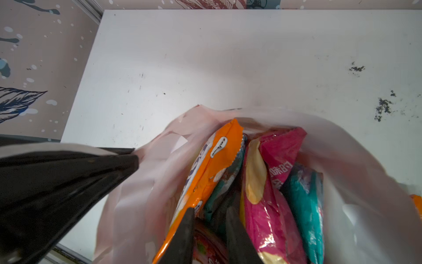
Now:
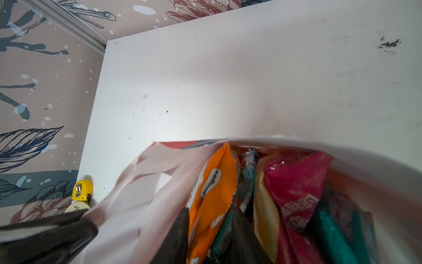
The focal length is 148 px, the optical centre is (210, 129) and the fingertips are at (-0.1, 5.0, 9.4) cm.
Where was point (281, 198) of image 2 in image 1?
[268, 163]
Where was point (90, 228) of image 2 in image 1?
[136, 161]
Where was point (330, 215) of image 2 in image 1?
[297, 180]
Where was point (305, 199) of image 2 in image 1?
[284, 164]
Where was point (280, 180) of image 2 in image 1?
[270, 148]
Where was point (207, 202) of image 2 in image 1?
[214, 160]
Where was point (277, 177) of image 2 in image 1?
[268, 146]
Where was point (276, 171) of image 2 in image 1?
[268, 141]
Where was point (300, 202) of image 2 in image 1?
[280, 167]
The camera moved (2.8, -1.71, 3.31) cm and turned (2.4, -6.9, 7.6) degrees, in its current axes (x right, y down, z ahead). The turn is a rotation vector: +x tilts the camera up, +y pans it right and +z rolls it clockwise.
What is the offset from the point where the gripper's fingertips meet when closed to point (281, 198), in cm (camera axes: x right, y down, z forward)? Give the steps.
Match in image 1: (268, 163)
Lens distortion: small
With the camera's turn undone = (268, 163) rotated by (-2.4, 6.9, -7.6) degrees = (295, 162)
Parallax in y = 162 − 198 = -36 px
Pixels from centre = 162 − 129 = 33 px
Depth = (focal length × move down − pixels from centre × move ahead) / parallax = (148 × (-1.71) − 33 × 3.31) / (-36) = (-253.08 − 109.23) / (-36) = -362.31 / (-36) = 10.1 cm
Right of the camera ≈ 4.8 cm
Down from the camera ≈ 4.4 cm
Offset = (right, down, depth) − fingertips = (4.8, 4.4, 10.1) − (-0.1, 5.0, 9.4) = (4.9, -0.6, 0.7) cm
Between the fingers? maybe
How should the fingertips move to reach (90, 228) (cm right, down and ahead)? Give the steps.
Match in image 1: (136, 161)
Lens distortion: small
With the camera's turn undone = (136, 161) rotated by (-2.4, 6.9, -7.6) degrees = (161, 174)
Parallax in x = 161 − 90 = 71 px
Pixels from centre = 161 − 210 = -49 px
Depth = (focal length × move right − pixels from centre × move ahead) / parallax = (148 × 2.8 − (-49) × 3.31) / 71 = (414.4 − (-162.19)) / 71 = 576.59 / 71 = 8.1 cm
Right of the camera ≈ -6.6 cm
Down from the camera ≈ 5.1 cm
Offset = (right, down, depth) − fingertips = (-6.6, 5.1, 8.1) − (-0.1, 5.0, 9.4) = (-6.5, 0.1, -1.3) cm
Between the fingers? no
